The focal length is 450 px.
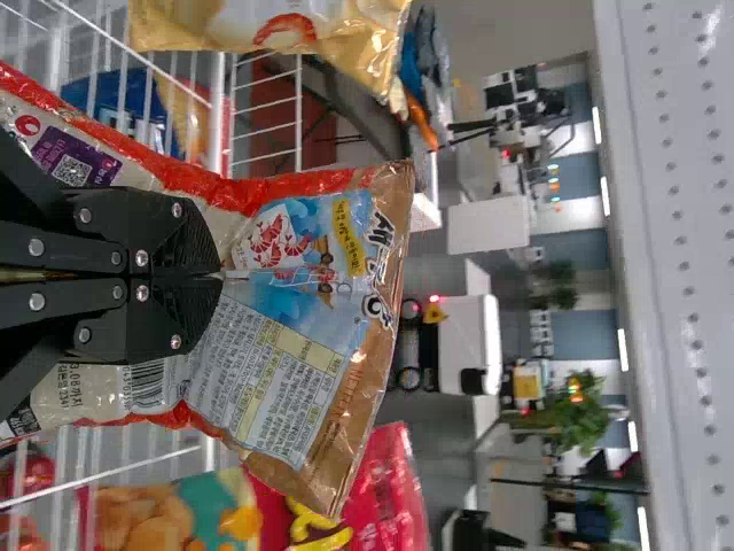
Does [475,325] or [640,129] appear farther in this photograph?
[475,325]

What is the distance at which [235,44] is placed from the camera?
1.190 feet

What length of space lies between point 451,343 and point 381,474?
294.4cm

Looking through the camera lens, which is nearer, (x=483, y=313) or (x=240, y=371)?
(x=240, y=371)

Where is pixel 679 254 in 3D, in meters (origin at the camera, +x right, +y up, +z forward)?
(0.188, 0.011, 0.274)

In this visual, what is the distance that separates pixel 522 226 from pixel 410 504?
457.7 cm

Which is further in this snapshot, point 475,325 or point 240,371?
point 475,325

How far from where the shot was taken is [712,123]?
0.904ft

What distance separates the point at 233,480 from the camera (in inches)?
12.31

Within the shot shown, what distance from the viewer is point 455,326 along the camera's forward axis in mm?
3221

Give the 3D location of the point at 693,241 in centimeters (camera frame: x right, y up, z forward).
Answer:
(19.5, 1.9, 27.2)

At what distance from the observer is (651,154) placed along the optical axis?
0.287 metres

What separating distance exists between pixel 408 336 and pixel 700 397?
3181 millimetres

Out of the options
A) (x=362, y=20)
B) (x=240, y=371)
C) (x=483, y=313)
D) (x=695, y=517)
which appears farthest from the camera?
(x=483, y=313)

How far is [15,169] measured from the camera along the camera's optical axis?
10.0 centimetres

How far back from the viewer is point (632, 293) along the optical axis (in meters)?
0.281

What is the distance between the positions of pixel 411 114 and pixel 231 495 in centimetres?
143.9

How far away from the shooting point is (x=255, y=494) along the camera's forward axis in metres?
0.310

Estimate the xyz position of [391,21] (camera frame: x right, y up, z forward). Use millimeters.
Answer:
(16, 203, 362)

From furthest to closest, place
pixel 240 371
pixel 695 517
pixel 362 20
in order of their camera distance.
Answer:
pixel 362 20 > pixel 695 517 > pixel 240 371

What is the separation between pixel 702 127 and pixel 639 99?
41 mm

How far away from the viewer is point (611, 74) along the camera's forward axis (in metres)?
0.302

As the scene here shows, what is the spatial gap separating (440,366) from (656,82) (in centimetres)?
303.9
